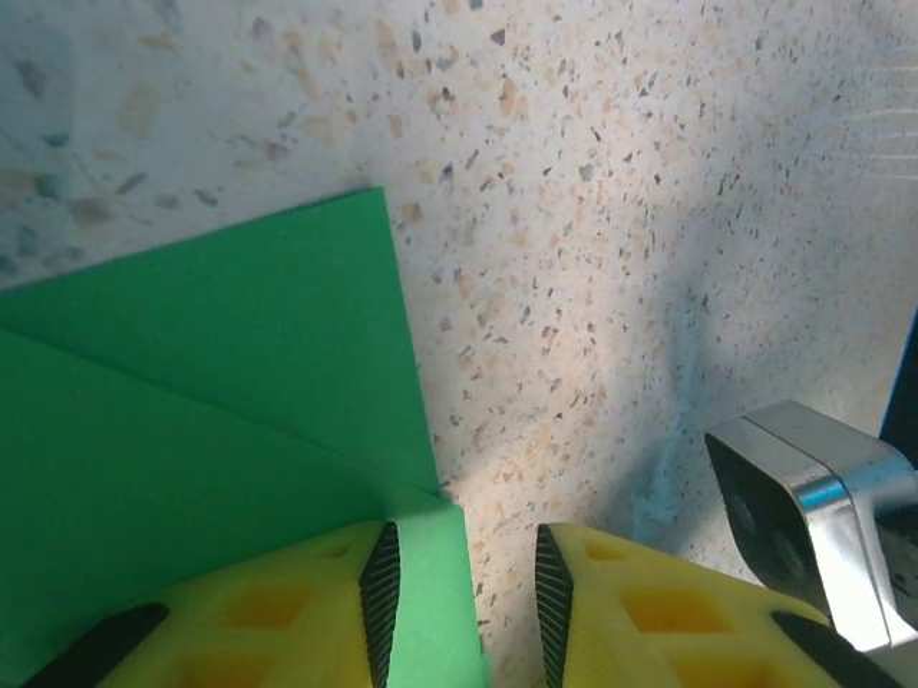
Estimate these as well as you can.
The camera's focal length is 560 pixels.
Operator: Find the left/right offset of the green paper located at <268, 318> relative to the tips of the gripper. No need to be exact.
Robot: 1 inch left
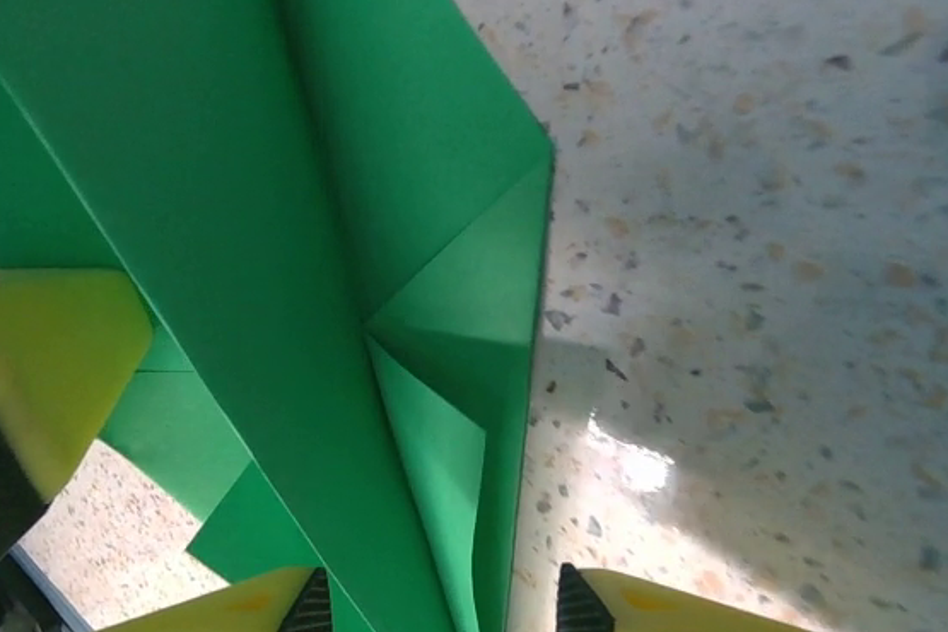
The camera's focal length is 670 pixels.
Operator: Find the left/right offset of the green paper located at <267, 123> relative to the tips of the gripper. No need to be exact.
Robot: 1 inch left
